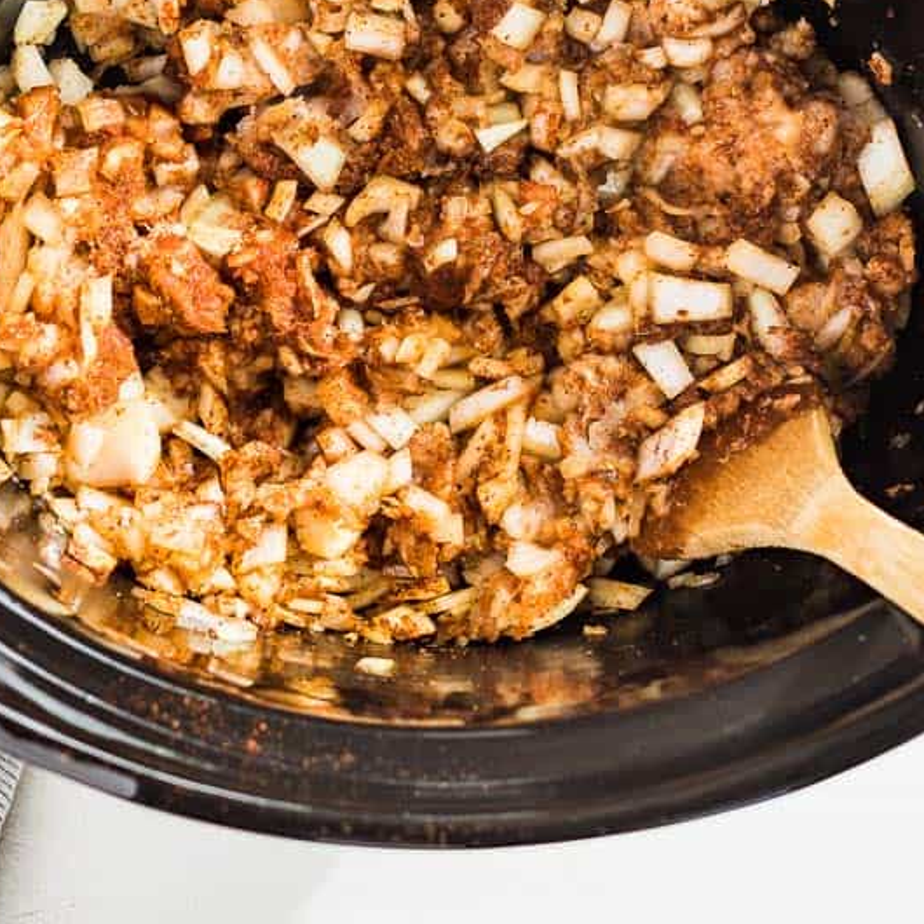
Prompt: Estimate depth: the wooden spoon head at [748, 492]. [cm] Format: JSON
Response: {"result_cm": 54.3}

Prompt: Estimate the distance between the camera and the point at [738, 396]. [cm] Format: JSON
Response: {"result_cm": 56.6}

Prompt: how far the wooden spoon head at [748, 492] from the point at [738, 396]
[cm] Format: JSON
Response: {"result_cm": 3.0}

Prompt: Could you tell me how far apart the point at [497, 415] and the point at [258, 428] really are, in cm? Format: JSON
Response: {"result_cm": 5.7}

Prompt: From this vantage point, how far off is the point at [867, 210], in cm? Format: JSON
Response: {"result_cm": 57.4}

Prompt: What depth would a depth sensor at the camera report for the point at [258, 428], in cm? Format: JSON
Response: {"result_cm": 57.3}

